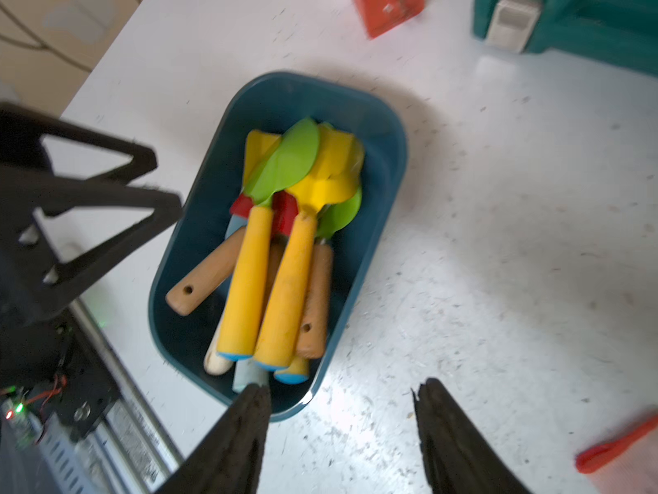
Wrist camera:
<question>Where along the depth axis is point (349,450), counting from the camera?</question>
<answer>Roughly 24.2 cm from the viewpoint.</answer>
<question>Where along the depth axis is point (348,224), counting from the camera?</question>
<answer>Roughly 25.9 cm from the viewpoint.</answer>
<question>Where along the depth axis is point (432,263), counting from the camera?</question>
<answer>Roughly 24.0 cm from the viewpoint.</answer>
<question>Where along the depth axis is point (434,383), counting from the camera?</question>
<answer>Roughly 8.9 cm from the viewpoint.</answer>
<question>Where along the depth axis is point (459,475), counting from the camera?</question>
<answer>Roughly 6.6 cm from the viewpoint.</answer>
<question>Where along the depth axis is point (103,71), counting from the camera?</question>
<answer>Roughly 37.3 cm from the viewpoint.</answer>
